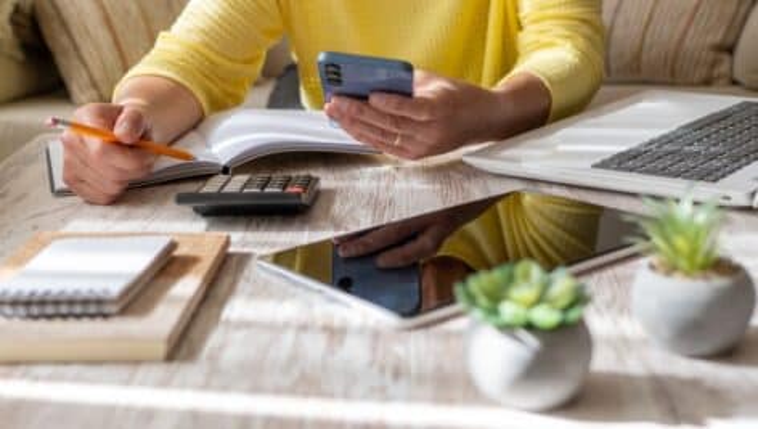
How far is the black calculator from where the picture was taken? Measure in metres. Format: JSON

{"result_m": 1.47}

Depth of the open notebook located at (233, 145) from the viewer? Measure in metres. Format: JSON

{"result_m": 1.64}

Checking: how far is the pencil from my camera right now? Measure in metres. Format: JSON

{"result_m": 1.56}

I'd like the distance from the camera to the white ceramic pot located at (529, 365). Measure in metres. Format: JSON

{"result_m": 1.08}

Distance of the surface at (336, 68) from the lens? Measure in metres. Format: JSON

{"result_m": 1.52}

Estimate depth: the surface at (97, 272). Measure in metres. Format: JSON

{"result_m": 1.25}

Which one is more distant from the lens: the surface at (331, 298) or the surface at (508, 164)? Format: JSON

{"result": "surface at (508, 164)"}

